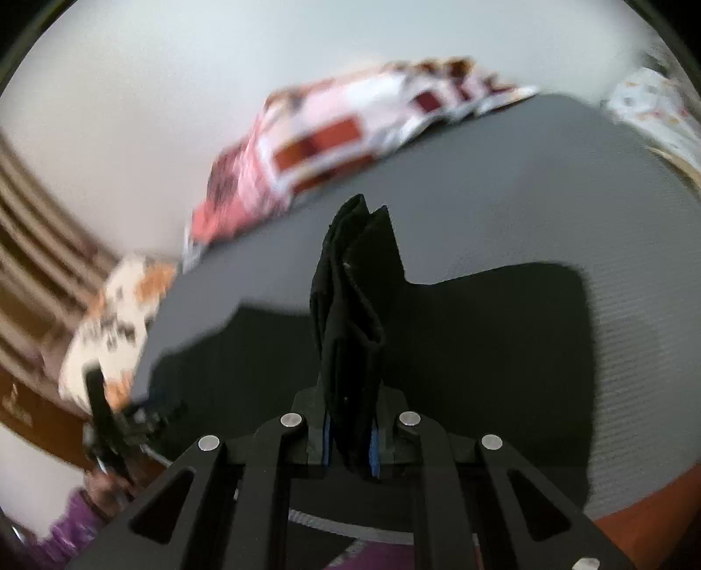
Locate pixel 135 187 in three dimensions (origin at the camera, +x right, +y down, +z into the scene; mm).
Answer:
(-687, -349, 600)

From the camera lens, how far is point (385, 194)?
1.183 feet

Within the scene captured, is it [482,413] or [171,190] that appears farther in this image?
[171,190]

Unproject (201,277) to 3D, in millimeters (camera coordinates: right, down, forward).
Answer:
(-350, -43, 565)

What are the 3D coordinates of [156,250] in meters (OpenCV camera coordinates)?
(-0.754, -0.178, 0.840)

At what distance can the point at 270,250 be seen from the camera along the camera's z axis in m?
0.44

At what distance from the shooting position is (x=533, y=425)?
0.14m

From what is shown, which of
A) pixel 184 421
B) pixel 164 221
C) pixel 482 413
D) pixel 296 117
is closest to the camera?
pixel 482 413

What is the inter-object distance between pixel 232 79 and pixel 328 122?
0.30 meters

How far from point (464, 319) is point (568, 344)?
9.3 centimetres

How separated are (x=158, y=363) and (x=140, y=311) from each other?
389 millimetres

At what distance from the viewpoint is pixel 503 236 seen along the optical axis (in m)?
0.23

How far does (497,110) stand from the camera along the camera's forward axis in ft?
1.13

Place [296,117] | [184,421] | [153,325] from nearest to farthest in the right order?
[184,421], [296,117], [153,325]

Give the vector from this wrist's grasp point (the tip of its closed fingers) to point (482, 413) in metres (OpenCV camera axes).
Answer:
(0.095, 0.048, 0.031)

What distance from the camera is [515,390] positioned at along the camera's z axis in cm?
15.6

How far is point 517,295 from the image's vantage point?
0.19 meters

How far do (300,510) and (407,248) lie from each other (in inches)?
11.23

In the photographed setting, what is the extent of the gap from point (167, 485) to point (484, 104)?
564 mm

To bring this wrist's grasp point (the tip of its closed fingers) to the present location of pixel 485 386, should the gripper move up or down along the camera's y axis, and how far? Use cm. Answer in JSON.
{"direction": "down", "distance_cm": 3.0}

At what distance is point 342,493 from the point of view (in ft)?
0.56

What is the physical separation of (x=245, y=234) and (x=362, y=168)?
29.1 cm

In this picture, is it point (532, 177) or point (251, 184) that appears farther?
point (251, 184)

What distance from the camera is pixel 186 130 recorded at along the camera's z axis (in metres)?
0.49

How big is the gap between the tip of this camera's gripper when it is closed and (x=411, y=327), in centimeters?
10.6

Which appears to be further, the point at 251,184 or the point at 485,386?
the point at 251,184

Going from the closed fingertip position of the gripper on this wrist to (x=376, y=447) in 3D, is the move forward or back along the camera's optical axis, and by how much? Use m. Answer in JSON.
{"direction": "back", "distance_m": 0.057}
